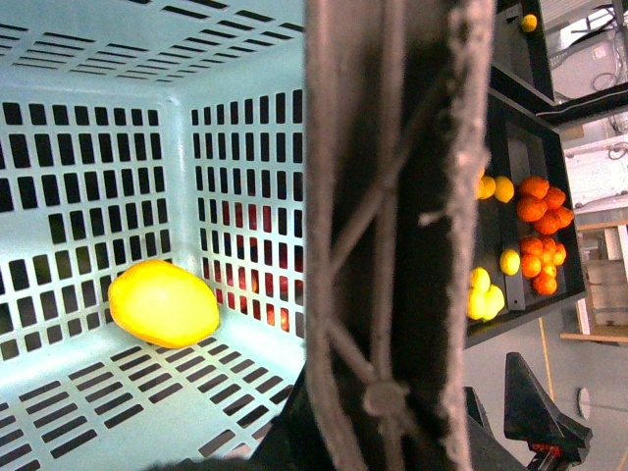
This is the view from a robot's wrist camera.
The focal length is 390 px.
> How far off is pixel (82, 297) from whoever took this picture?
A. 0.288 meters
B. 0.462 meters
A
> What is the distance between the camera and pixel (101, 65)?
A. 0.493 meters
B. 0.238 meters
B
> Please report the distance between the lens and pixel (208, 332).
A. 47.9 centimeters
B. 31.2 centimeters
B
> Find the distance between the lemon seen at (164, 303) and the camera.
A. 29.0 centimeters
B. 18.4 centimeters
A
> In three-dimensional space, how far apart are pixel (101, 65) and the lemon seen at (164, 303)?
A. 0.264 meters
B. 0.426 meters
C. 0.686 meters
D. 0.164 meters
D
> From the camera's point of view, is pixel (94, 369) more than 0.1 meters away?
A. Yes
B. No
A
